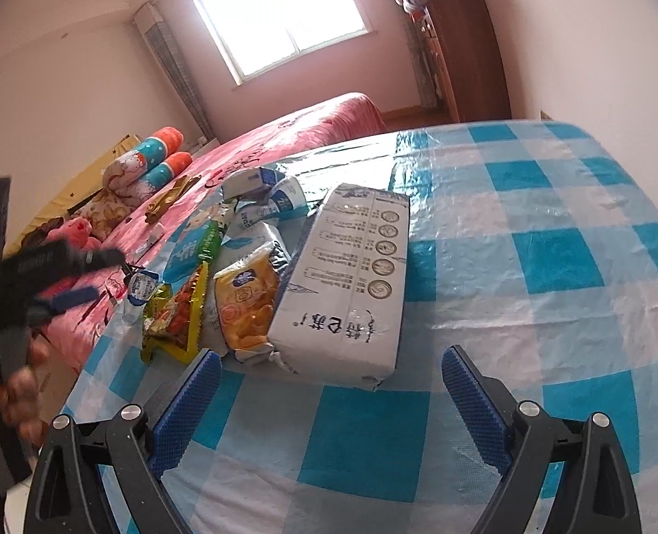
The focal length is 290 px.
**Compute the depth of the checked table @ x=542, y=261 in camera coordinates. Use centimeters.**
14.4 cm

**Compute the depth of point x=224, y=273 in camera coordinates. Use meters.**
0.194 m

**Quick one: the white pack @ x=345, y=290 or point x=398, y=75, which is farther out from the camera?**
point x=398, y=75

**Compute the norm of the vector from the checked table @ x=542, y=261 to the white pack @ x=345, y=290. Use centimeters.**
12.8 cm

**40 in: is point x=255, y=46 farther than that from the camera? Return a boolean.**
true

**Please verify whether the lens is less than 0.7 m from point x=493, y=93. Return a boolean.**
false

